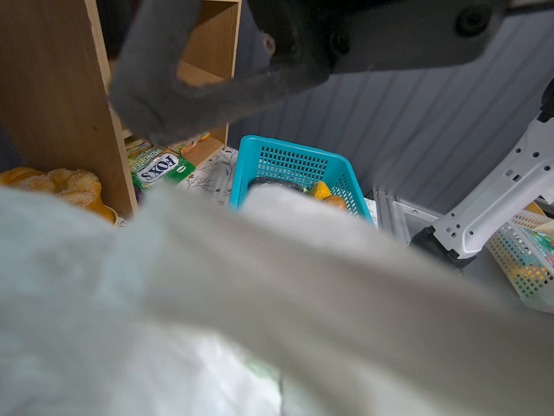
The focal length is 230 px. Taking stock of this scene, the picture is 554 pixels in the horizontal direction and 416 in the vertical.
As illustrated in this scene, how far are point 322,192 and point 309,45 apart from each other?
458 mm

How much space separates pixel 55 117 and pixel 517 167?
0.629 metres

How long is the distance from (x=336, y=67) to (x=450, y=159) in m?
0.676

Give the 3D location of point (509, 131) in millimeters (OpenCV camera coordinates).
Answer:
(547, -167, 544)

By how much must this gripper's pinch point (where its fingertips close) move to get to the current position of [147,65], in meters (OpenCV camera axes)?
(-0.028, -0.080, -0.043)

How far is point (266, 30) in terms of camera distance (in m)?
0.084

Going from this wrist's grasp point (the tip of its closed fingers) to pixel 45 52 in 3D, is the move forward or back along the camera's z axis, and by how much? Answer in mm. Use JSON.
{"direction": "forward", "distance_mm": 183}

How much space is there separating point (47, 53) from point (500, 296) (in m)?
0.906

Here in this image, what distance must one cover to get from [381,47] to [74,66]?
0.351 meters

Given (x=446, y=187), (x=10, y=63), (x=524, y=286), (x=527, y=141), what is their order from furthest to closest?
(x=446, y=187) > (x=524, y=286) > (x=10, y=63) > (x=527, y=141)

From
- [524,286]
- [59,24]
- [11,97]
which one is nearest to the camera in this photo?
[59,24]

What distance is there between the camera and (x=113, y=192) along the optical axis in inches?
15.48

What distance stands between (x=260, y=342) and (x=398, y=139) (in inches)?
24.37

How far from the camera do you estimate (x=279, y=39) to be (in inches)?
3.25

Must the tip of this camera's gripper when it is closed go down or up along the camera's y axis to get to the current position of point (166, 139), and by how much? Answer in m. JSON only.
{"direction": "up", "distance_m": 0.067}

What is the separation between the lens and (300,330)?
0.148 meters

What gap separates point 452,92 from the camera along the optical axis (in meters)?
0.524

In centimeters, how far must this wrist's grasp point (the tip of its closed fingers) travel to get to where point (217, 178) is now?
51.0

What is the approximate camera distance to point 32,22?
259mm

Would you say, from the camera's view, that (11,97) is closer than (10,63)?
No

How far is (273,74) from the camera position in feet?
0.248

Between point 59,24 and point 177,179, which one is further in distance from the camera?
point 177,179

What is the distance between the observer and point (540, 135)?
27.2 centimetres

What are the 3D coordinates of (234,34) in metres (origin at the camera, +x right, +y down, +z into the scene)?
(-0.088, -0.334, 0.480)

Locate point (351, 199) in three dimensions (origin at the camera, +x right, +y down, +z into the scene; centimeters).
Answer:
(15.8, -1.6, 49.6)

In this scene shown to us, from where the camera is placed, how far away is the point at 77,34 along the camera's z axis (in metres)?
0.248

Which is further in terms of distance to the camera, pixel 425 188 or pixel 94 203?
pixel 425 188
